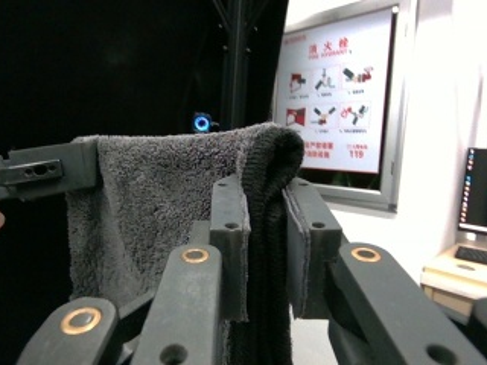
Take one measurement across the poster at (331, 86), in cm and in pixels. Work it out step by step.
Actual size ≈ 59.1 cm
Opposite edges: (326, 170), (336, 21)
Size in pixels = √((336 − 326)² + (170 − 21)²) = 149 px
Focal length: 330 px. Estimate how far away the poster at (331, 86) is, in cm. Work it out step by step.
Depth = focal length × actual size / size in pixels = 330 × 59.1 / 149 = 130.9 cm
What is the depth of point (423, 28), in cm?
114.7
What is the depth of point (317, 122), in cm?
139.0
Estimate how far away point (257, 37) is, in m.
1.342
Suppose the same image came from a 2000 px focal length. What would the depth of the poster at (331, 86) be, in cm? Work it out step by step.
Depth = focal length × actual size / size in pixels = 2000 × 59.1 / 149 = 793.3 cm
